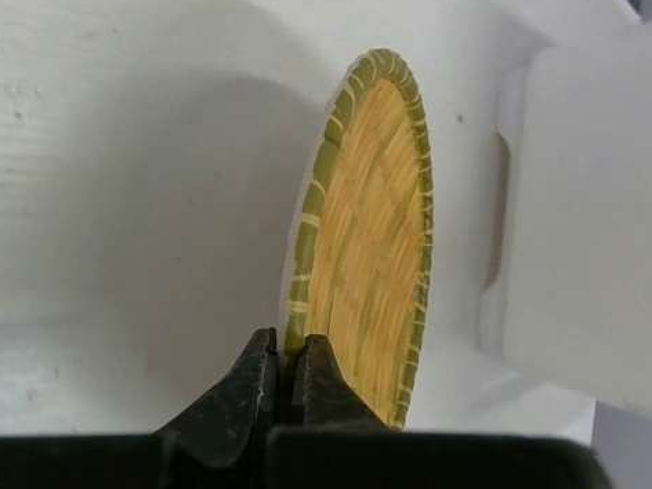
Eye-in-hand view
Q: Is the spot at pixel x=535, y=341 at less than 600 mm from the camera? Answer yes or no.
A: Yes
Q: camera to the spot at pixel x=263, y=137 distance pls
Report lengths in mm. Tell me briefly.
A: Roughly 237 mm from the viewpoint.
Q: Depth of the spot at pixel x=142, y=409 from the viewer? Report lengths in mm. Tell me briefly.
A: Approximately 202 mm.
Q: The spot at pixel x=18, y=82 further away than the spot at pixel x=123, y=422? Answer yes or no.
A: No
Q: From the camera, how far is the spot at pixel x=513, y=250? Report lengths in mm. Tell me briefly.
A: Close to 379 mm.
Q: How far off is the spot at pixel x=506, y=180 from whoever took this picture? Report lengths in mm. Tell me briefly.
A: Looks like 414 mm.
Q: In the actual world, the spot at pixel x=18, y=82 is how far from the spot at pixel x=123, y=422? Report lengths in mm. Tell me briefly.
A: Somewhere around 121 mm.
